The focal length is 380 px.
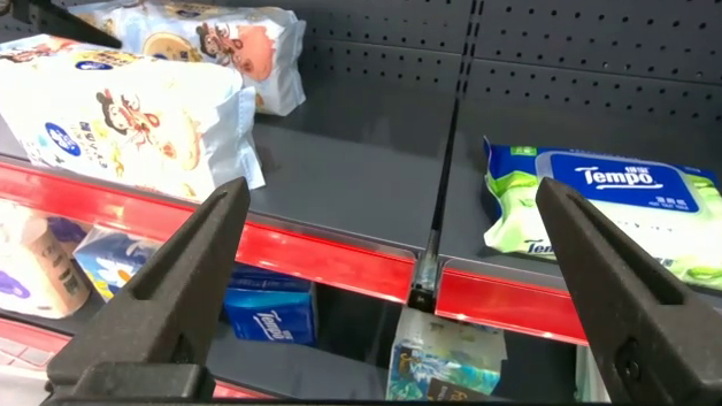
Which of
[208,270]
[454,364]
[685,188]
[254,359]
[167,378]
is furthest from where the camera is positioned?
[254,359]

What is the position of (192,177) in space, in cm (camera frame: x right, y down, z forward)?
(-13.5, -2.0, 30.5)

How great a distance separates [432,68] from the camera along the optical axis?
510mm

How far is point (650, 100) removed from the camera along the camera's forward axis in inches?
18.27

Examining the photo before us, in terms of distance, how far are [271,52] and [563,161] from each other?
30.3 cm

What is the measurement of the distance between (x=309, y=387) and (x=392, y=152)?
0.437 meters

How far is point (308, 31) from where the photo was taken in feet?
1.724

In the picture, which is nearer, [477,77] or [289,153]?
[289,153]

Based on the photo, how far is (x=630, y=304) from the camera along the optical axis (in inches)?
3.07

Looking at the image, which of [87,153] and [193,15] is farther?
[193,15]

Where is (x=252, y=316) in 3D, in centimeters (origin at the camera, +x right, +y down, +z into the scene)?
(-18.4, 19.3, 64.2)

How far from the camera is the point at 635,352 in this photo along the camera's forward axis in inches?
3.01

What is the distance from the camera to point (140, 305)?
0.075 meters

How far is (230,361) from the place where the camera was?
2.163 feet

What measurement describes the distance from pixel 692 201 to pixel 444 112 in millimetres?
276

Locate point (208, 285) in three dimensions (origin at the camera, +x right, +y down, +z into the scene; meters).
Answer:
(-0.037, 0.020, 0.093)

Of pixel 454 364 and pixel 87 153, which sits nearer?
pixel 87 153

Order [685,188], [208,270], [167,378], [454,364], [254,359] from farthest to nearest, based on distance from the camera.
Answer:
[254,359] → [454,364] → [685,188] → [208,270] → [167,378]

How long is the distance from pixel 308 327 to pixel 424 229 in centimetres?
40.4

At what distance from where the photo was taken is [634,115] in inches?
18.84

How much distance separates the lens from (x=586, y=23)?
0.433 m

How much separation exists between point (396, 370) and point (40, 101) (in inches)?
19.14

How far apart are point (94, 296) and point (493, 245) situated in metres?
0.799
